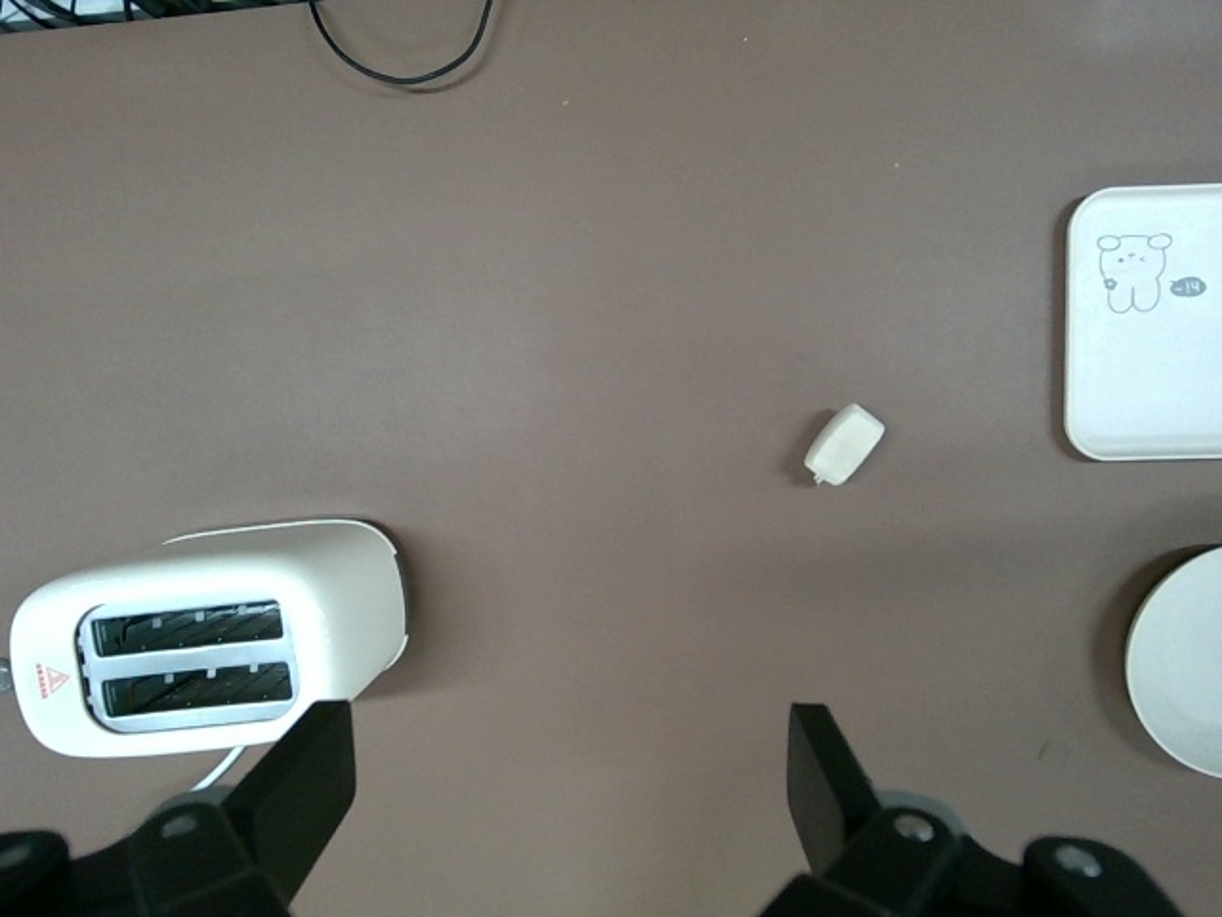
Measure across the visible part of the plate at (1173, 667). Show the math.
Physical size ~ 15.6 cm
Opposite edges: (1174, 572), (1174, 755)
Size in the image = 755 - 572 = 183 px
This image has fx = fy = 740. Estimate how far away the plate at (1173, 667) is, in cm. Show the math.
Distance from the camera = focal length * physical size / size in the image = 740 * 15.6 / 183 = 63.1 cm
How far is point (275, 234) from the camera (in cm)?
62.3
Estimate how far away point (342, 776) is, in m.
0.15
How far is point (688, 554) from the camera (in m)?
0.63
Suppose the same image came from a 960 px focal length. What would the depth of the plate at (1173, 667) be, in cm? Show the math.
Distance from the camera = focal length * physical size / size in the image = 960 * 15.6 / 183 = 81.8 cm
